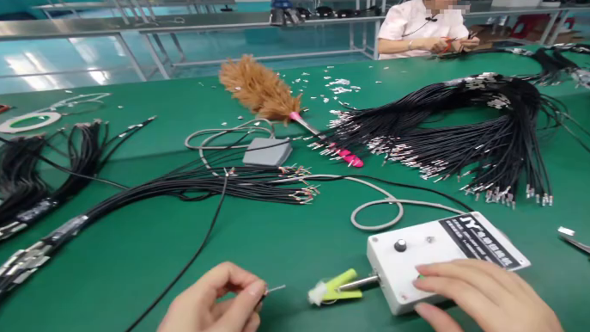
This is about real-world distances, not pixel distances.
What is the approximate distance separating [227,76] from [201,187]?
1.785 ft

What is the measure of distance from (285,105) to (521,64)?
104.3 cm

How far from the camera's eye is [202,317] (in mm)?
259

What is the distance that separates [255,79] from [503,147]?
0.655 meters

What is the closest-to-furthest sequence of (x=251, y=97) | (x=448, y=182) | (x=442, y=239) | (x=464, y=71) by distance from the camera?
(x=442, y=239) < (x=448, y=182) < (x=251, y=97) < (x=464, y=71)

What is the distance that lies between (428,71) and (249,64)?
0.675 meters

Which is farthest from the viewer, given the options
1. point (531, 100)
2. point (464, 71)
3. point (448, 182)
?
point (464, 71)

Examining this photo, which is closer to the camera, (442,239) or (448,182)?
(442,239)

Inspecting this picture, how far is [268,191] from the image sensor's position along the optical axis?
489mm

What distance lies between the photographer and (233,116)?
0.737 meters

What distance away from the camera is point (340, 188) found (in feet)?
1.582

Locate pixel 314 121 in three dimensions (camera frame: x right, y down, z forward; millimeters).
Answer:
(50, -150, 676)

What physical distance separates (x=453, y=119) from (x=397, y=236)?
0.480m

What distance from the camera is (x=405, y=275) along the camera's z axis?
0.304 m

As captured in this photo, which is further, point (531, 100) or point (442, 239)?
point (531, 100)

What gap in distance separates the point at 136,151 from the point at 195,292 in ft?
1.651

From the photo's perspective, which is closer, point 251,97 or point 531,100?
point 531,100

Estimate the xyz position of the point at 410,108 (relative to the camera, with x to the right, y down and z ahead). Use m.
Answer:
(0.285, -0.186, 0.613)

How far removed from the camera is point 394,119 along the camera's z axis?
1.946ft

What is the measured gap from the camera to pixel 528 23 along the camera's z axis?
9.630 ft

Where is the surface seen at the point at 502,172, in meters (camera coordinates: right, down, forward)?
(0.368, 0.019, 0.437)

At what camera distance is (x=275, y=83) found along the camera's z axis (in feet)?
2.398

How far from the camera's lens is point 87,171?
2.016 feet
